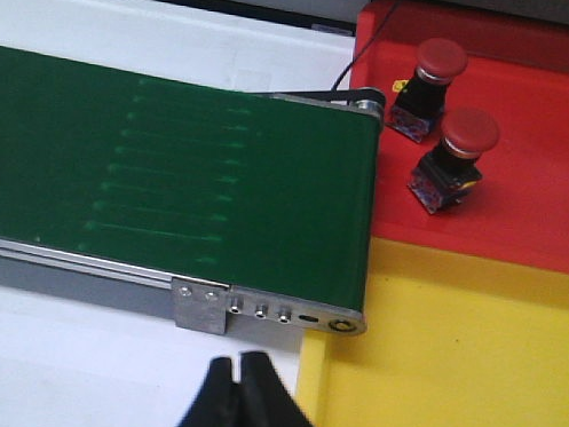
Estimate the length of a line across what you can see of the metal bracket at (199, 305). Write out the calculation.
Physical size: about 3.3 cm
Edge pixels: (173, 302), (225, 309)
Size in pixels = sqrt((225 - 173)^2 + (309 - 302)^2) = 52 px
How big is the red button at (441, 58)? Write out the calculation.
Physical size: about 3.5 cm
Edge pixels: (417, 58), (466, 58)
Size in pixels = 466 - 417 = 49 px
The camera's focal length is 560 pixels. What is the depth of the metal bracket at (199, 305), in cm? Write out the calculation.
Depth = focal length * physical size / size in pixels = 560 * 3.3 / 52 = 35.5 cm
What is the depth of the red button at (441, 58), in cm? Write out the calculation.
Depth = focal length * physical size / size in pixels = 560 * 3.5 / 49 = 40.0 cm
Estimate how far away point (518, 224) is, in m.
0.433
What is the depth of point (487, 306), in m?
0.397
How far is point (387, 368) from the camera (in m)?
0.370
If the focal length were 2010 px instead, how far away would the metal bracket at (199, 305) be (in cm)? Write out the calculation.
Depth = focal length * physical size / size in pixels = 2010 * 3.3 / 52 = 127.6 cm
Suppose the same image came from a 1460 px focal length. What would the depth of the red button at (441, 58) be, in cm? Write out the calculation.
Depth = focal length * physical size / size in pixels = 1460 * 3.5 / 49 = 104.3 cm
